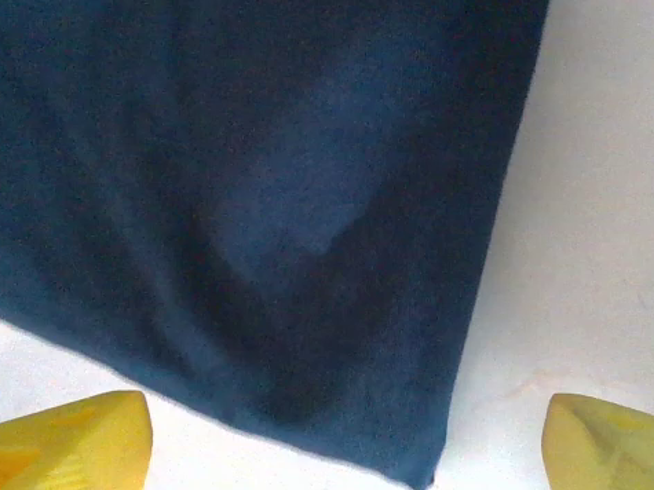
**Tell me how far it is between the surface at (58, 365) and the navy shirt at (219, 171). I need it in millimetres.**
172 mm

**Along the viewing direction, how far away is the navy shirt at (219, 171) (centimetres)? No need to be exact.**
20 cm

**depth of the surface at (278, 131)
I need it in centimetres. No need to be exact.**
19 cm

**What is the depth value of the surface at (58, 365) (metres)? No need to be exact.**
0.30 m

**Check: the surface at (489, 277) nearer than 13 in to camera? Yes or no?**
yes

